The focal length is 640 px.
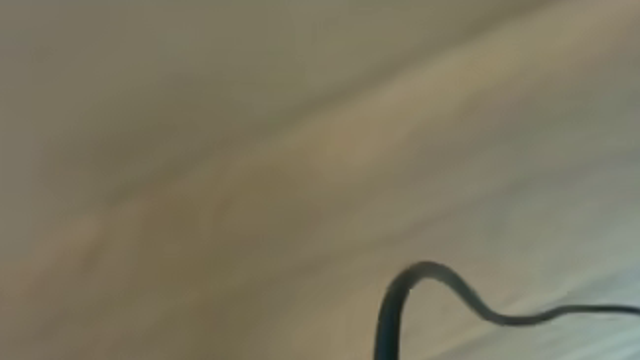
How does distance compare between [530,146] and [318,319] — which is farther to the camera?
[318,319]

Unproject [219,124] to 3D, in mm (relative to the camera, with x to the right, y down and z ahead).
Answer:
(-98, -54, 670)

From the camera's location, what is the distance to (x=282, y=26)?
566mm

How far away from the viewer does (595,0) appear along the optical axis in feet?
1.685

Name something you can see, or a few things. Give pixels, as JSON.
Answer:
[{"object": "cables", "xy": [384, 353]}]

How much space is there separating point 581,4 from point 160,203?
0.461m

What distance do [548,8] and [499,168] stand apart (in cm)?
15.2

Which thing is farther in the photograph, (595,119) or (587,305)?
(595,119)

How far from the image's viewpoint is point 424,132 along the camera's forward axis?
55.3 cm

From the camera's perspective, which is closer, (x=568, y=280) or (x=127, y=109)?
(x=568, y=280)

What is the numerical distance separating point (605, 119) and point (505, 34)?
0.129 meters

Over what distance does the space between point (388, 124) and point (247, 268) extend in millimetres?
185

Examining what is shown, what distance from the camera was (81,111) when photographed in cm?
64.5

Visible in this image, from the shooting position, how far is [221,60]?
595 mm

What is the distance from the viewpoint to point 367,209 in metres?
0.552

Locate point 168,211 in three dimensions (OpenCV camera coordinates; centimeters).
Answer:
(-15.6, 3.5, 69.5)

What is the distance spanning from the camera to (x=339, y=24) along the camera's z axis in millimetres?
565

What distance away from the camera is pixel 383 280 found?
1.687 feet
